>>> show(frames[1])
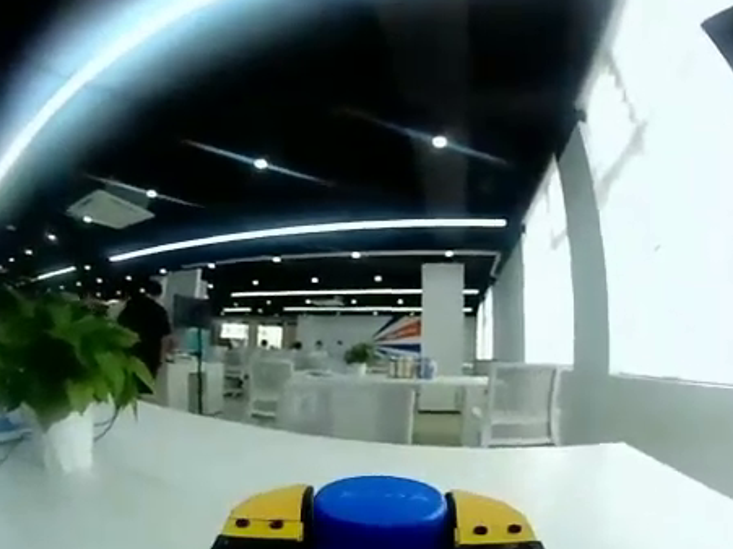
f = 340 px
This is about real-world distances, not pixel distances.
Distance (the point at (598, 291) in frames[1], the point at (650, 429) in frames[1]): 102 centimeters
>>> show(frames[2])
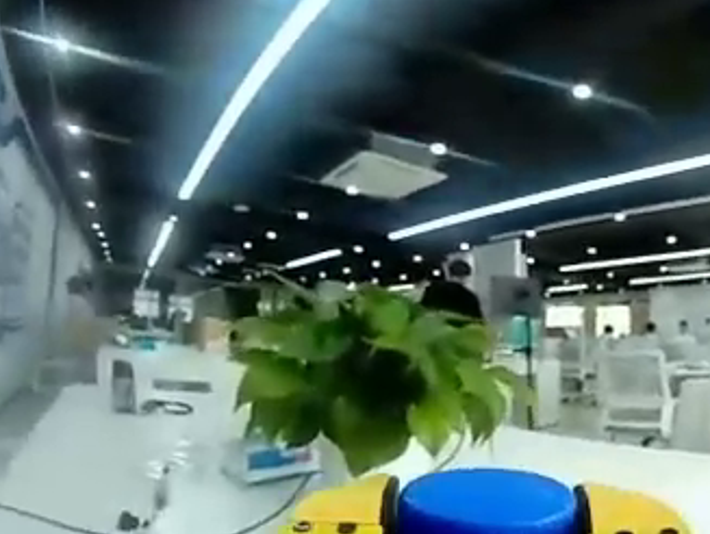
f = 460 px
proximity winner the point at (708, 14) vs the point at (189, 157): the point at (708, 14)
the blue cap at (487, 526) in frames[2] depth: 7 centimeters
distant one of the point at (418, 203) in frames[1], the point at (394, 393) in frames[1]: the point at (418, 203) in frames[1]
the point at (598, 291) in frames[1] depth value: 182 centimeters
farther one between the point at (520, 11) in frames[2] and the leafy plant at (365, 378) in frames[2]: the point at (520, 11) in frames[2]
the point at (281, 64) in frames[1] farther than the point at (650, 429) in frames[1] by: 108 centimeters
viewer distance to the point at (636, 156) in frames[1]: 130 centimeters
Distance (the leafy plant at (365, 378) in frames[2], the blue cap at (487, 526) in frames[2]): 42 centimeters
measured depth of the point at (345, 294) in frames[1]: 504 centimeters
